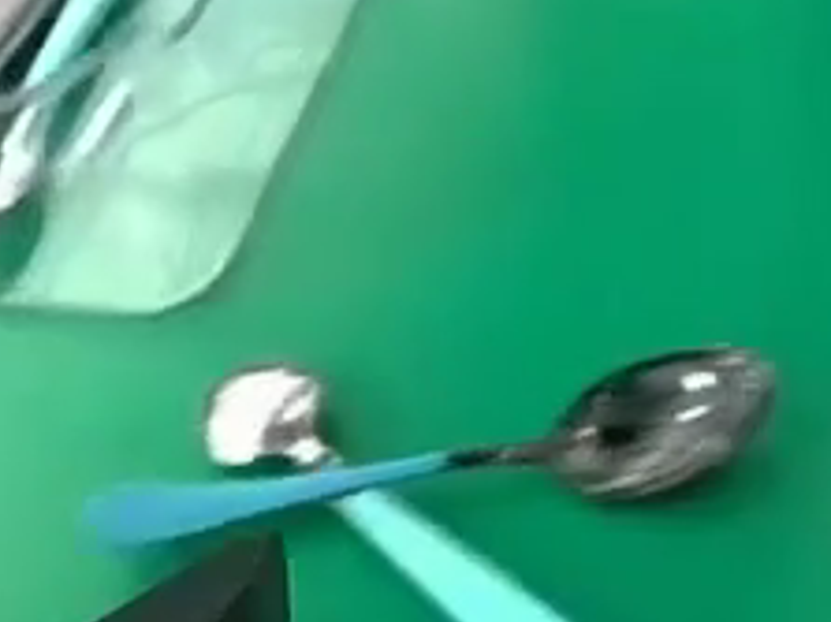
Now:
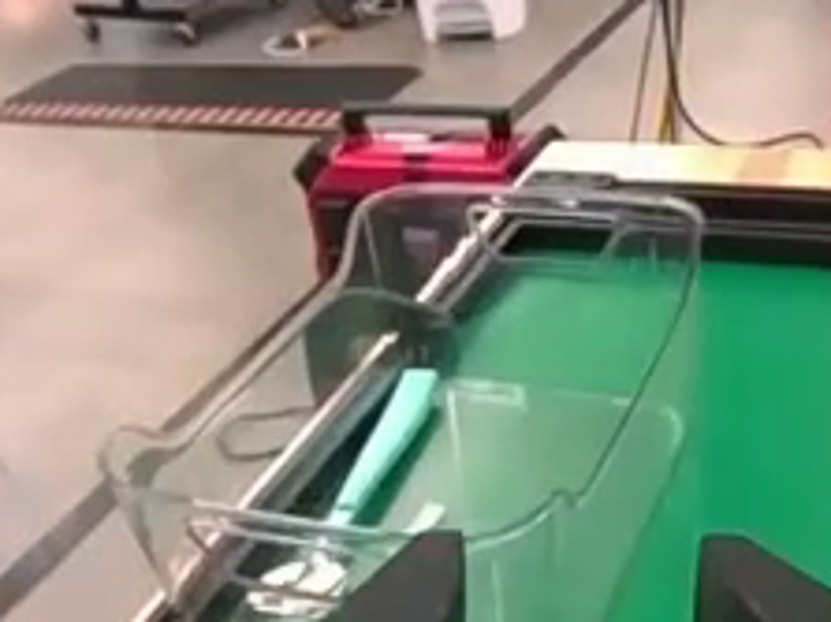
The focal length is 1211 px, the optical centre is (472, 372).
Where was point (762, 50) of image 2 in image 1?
out of view
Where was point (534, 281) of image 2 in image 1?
out of view
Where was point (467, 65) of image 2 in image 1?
out of view
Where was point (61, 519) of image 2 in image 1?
out of view
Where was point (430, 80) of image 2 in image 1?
out of view
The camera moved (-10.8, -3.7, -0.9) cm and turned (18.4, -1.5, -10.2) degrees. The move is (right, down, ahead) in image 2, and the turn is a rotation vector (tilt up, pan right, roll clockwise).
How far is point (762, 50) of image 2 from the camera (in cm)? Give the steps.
Same point in image 1: out of view, so can't triangulate
Estimated depth ≈ 352.9 cm
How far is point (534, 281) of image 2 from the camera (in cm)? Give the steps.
Same point in image 1: out of view, so can't triangulate
Estimated depth ≈ 71.6 cm
